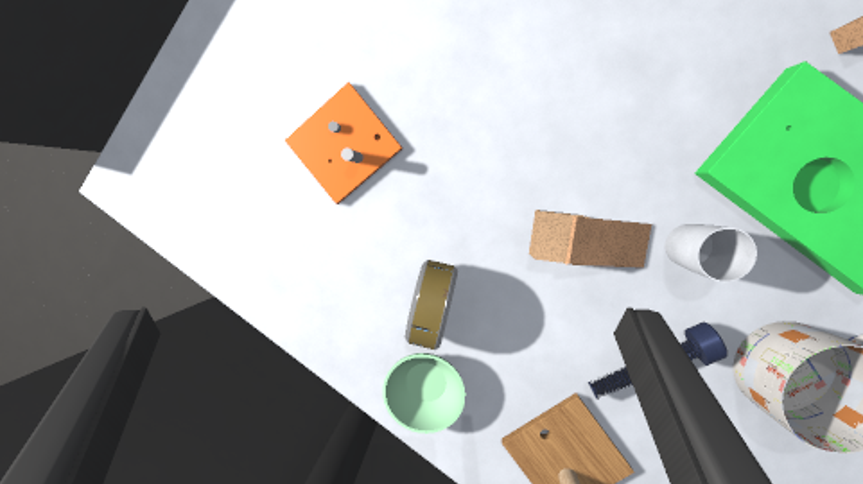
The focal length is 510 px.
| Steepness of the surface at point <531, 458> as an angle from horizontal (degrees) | 0 |
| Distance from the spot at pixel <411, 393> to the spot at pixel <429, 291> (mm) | 152 |
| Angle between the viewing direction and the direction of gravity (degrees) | 7 |
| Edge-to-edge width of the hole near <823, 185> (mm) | 49 |
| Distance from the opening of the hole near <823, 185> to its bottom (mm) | 18 |
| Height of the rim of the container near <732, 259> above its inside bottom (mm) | 71 |
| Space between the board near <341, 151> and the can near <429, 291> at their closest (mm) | 106 |
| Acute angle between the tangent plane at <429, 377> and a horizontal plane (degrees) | 1 |
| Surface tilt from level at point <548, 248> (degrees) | 0 |
